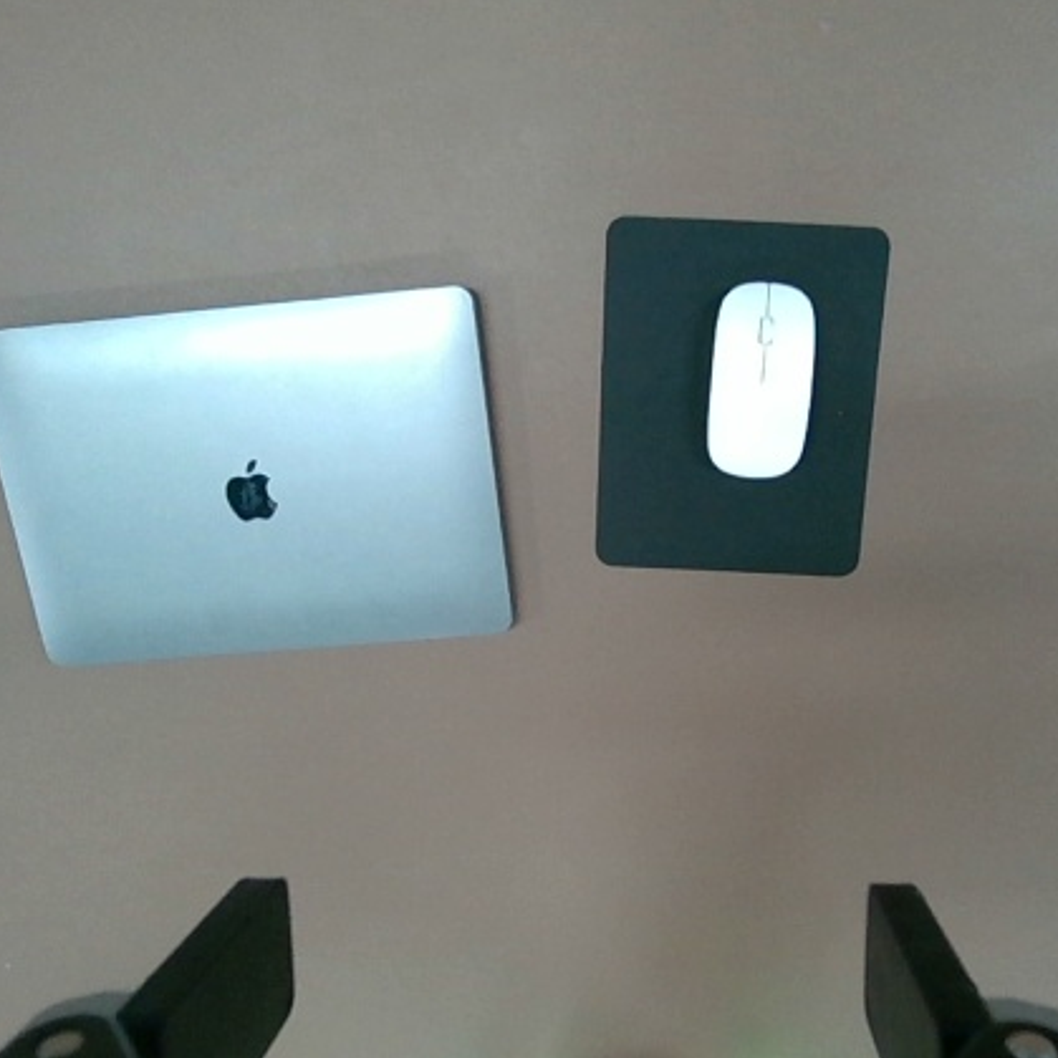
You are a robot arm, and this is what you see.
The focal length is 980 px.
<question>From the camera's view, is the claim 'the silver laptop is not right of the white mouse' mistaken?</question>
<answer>No.</answer>
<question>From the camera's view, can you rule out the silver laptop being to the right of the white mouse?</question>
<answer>Yes.</answer>
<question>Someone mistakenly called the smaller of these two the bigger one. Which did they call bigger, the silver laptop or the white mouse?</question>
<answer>The white mouse.</answer>
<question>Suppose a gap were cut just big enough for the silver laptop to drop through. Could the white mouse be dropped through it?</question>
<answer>Yes.</answer>
